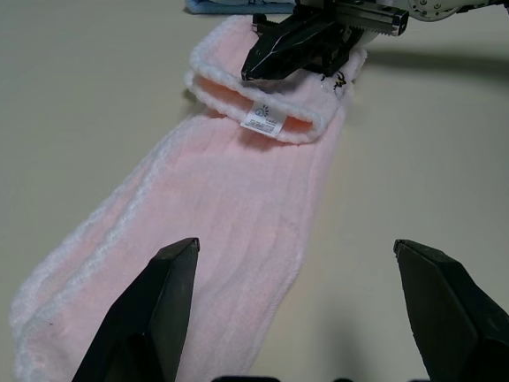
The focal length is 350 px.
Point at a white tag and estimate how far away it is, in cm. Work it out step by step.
Position in the image: (262, 119)
Edge pixels: (248, 113), (281, 128)
Apparent size = √((281 − 248)² + (128 − 113)²) = 36 px
True size ≈ 2.7 cm
Distance = focal length × true size / apparent size = 350 × 2.7 / 36 = 26.3 cm
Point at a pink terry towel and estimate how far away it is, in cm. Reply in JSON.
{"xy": [225, 185], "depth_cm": 22.3}
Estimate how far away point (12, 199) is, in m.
0.235
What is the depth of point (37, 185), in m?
0.244
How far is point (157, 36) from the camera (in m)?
0.408
